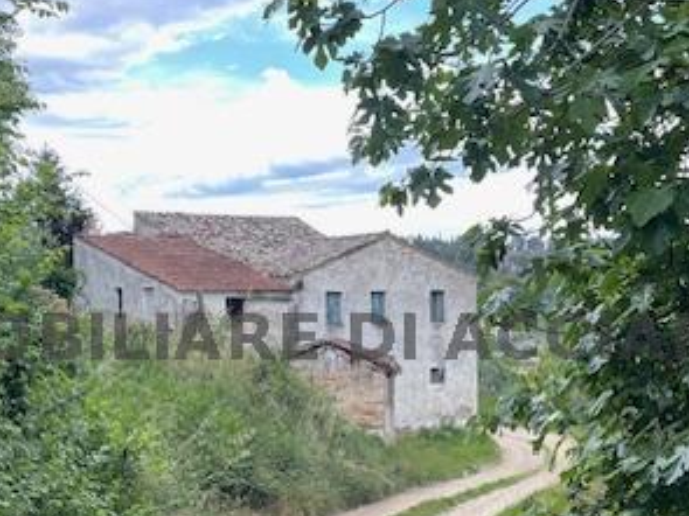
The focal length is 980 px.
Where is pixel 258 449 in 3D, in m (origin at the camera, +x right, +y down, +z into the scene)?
(-1.31, 2.91, 14.65)

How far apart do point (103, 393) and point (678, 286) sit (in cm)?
723

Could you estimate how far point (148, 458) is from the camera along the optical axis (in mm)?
10197

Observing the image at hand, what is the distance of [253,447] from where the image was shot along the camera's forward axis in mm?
14564

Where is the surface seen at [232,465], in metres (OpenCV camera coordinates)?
(-1.56, 2.90, 13.46)

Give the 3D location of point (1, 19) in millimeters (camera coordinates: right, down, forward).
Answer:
(-2729, -1873, 8000)

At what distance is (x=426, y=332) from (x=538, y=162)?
22.8m

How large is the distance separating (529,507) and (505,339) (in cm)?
155

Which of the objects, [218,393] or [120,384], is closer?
[120,384]

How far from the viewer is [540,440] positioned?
728cm

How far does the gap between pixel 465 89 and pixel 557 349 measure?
2.69m

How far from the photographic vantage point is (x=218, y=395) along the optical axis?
614 inches

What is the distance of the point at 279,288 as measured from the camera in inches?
1055

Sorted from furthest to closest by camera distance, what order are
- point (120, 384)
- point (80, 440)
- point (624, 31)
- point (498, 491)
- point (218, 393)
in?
point (498, 491), point (218, 393), point (120, 384), point (80, 440), point (624, 31)

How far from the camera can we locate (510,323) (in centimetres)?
696

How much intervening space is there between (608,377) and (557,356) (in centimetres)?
95

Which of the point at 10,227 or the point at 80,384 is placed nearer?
the point at 10,227

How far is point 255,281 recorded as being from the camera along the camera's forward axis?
26834 millimetres

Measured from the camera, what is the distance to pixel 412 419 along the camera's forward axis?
86.4 ft

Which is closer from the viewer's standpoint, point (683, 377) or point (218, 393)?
point (683, 377)

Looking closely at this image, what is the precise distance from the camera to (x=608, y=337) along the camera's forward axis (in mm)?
6383

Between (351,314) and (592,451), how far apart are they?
20.2 metres

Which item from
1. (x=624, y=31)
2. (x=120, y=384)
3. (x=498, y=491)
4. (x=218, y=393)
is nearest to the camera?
(x=624, y=31)
